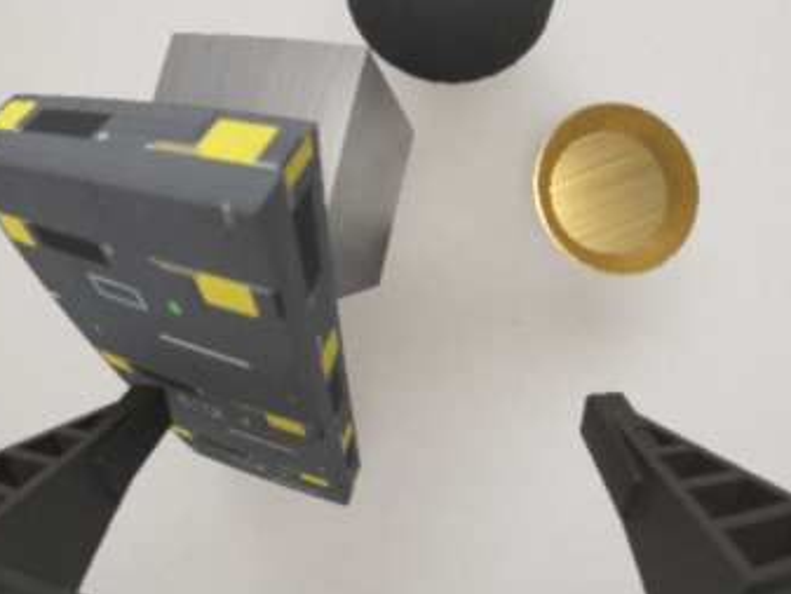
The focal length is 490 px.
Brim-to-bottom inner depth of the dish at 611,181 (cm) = 1.3
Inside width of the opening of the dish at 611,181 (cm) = 5.7
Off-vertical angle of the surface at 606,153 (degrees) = 90
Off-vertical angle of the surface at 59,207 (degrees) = 42
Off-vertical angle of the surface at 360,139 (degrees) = 0
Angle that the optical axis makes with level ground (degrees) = 79
